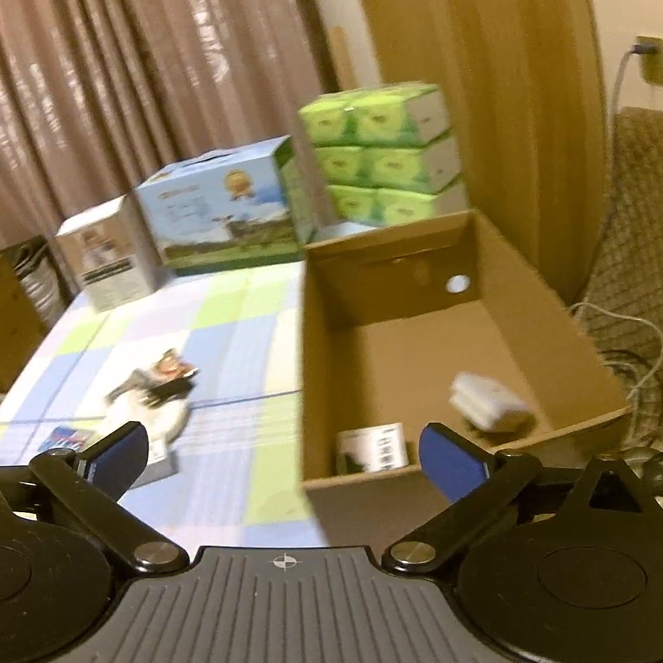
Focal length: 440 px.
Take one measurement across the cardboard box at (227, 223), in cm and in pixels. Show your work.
Actual size ≈ 22.8 cm
Edge pixels: (213, 151), (237, 267)
Size in the image = √((237 - 213)² + (267 - 151)²) = 118 px
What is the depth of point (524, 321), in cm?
39.4
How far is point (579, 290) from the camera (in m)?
0.955
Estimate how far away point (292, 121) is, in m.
1.562
